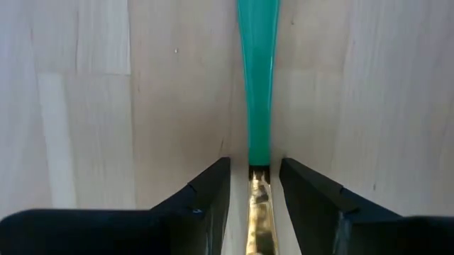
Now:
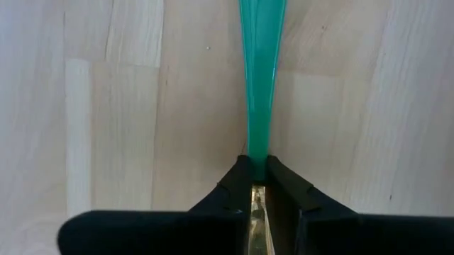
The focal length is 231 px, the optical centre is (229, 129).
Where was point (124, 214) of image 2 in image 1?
on the gripper
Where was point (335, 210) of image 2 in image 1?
on the gripper
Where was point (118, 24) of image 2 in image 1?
[86, 35]
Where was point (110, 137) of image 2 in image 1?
[89, 147]
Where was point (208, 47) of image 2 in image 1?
[177, 50]
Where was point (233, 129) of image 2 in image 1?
[209, 130]
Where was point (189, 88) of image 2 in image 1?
[162, 92]
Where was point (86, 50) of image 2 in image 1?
[57, 63]
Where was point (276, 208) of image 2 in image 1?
on the gripper
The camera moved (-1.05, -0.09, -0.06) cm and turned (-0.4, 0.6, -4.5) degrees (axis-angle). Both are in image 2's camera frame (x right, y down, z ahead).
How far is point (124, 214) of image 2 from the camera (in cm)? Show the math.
Same point in image 1: it moves with the camera, so can't triangulate
Estimated depth ≈ 3.5 cm
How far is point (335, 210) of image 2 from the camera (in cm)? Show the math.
Same point in image 1: it moves with the camera, so can't triangulate
Estimated depth ≈ 5.9 cm
